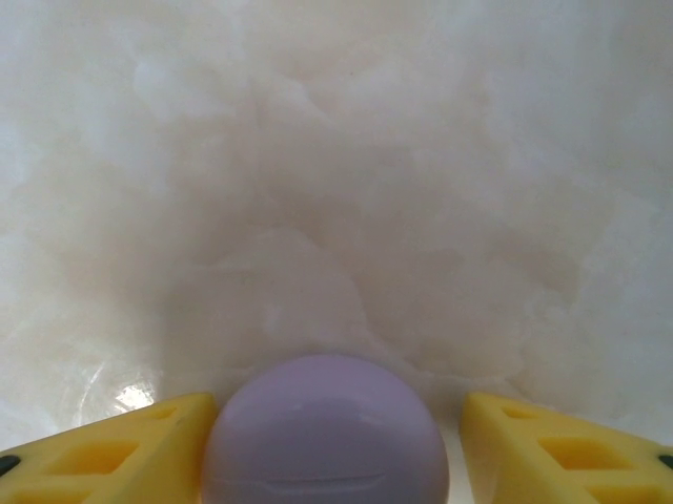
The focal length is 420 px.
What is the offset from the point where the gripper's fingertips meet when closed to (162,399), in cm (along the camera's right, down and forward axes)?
(-4.0, -0.3, 0.0)

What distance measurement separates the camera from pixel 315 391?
0.253 ft

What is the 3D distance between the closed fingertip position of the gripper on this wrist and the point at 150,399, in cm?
4.3

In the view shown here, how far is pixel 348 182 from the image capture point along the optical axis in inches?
3.40

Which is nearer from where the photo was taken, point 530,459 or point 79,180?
point 530,459

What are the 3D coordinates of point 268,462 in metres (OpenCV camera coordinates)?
(-0.012, 0.038, 0.075)

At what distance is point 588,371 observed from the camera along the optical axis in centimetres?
9.2

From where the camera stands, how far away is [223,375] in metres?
0.092

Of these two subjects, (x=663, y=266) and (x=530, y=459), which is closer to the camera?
(x=530, y=459)

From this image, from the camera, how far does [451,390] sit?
9.3 cm

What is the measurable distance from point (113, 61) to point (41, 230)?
0.127 feet

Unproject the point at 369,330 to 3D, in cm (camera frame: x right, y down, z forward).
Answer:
(0.7, 1.6, 9.1)

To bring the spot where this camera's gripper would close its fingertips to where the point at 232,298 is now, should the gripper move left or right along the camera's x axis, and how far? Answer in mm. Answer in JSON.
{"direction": "left", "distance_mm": 23}

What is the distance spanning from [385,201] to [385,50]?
0.030 meters

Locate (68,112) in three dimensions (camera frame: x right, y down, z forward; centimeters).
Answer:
(-5.5, -3.0, 8.4)

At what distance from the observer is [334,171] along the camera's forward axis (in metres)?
0.086

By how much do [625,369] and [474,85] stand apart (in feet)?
0.233

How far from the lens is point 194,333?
0.299 feet

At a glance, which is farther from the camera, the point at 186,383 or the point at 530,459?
the point at 186,383

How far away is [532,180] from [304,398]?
0.064 metres

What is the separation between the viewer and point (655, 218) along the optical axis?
0.087m

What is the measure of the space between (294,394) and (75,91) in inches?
2.96

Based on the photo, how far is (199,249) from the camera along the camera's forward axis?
0.290ft

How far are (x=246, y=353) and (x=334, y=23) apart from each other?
7.1 centimetres
